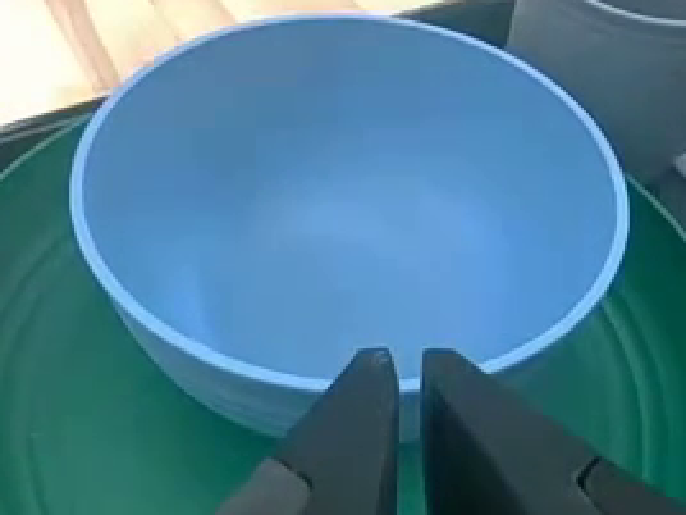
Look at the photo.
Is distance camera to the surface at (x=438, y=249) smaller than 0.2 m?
No.

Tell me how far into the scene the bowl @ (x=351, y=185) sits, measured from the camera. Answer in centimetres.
28.9

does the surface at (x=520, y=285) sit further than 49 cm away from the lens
No.

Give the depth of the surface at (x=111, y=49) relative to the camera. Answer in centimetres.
38.9

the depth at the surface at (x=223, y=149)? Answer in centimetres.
27.4

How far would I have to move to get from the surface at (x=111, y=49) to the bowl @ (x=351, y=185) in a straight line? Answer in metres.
0.166

